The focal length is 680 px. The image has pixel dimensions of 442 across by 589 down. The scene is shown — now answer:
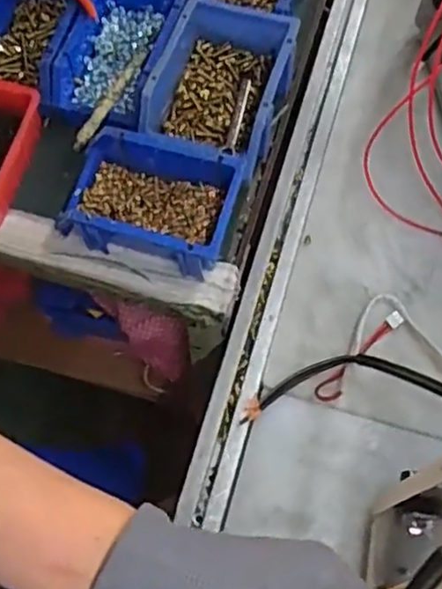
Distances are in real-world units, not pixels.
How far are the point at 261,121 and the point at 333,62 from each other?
204 mm

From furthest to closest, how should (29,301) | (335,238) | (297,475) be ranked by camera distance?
1. (29,301)
2. (335,238)
3. (297,475)

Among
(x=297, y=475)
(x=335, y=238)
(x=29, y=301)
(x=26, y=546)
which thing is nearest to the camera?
(x=26, y=546)

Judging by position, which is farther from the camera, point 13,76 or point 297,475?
point 13,76

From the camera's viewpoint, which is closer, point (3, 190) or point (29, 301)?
point (3, 190)

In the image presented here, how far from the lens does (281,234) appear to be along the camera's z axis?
2.320 ft

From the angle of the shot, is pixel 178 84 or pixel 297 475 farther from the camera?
pixel 178 84

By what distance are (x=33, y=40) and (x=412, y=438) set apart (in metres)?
0.552

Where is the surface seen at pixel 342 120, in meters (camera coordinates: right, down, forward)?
(0.137, -0.197, 0.758)

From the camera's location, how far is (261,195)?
69.7 cm

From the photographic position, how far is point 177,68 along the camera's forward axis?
711 mm

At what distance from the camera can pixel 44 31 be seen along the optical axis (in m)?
0.723

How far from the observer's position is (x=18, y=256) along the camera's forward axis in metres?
0.656

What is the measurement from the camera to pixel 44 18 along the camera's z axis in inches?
28.66

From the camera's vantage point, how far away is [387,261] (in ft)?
2.213

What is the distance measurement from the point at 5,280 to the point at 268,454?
0.586 m

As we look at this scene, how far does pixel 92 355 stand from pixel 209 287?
0.412 m

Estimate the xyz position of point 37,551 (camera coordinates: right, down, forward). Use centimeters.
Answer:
(-8.1, 11.3, 31.1)

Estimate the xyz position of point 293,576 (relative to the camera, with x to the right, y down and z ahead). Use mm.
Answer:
(32, 125, 312)

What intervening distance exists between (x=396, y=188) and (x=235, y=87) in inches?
7.84

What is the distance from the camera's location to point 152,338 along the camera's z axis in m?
0.812

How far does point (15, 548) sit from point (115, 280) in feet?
1.172

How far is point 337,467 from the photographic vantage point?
0.616m
